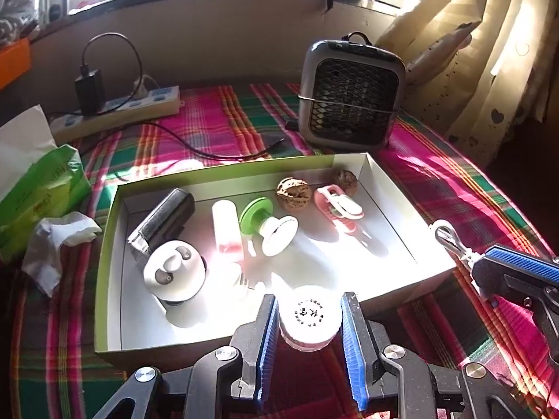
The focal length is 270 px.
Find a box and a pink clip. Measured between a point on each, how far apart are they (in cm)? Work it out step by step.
Box: pixel (392, 261), depth ≈ 21.9 cm
Pink clip: pixel (331, 201), depth ≈ 23.0 cm
Difference in the image plane ≈ 7.2 cm
Depth difference = 23.0 − 21.9 = 1.1 cm
Distance = √(difference in the image plane² + depth difference²) = √(7.2² + 1.1²) = 7.3 cm
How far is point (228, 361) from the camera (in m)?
0.07
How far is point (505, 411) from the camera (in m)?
0.04
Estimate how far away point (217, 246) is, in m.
0.18
